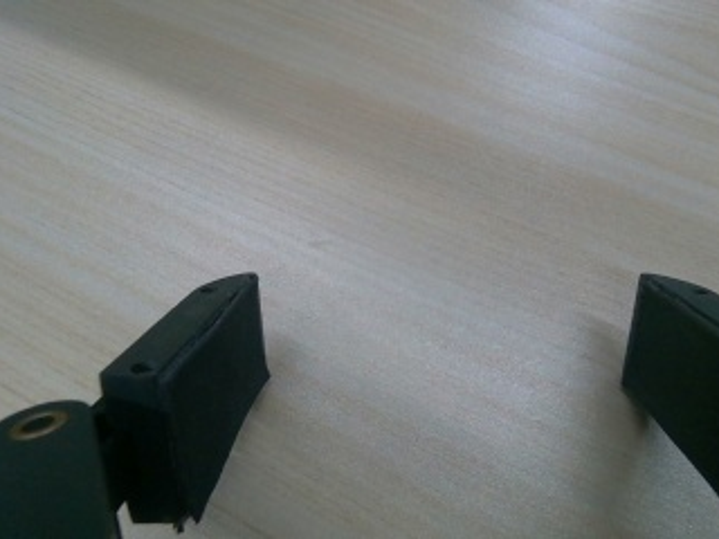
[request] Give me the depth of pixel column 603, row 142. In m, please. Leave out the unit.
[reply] 0.125
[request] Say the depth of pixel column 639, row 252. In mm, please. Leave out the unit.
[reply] 110
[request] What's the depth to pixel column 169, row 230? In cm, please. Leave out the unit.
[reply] 12.3
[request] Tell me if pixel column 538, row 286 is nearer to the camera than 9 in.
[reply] Yes
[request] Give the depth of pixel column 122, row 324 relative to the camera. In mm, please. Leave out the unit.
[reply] 113
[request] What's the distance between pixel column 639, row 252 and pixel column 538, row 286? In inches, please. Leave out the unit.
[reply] 1.1
